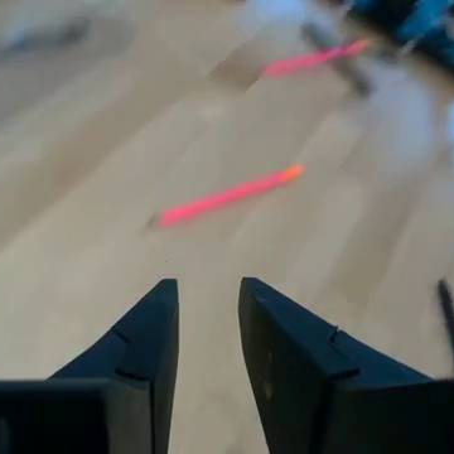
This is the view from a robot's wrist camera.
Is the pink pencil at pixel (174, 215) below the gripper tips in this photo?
No
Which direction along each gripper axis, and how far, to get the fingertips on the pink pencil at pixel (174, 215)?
0.6 centimeters left, 6.2 centimeters down and 27.1 centimeters forward
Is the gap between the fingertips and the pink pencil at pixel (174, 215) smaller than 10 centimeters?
No
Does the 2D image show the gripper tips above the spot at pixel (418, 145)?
No
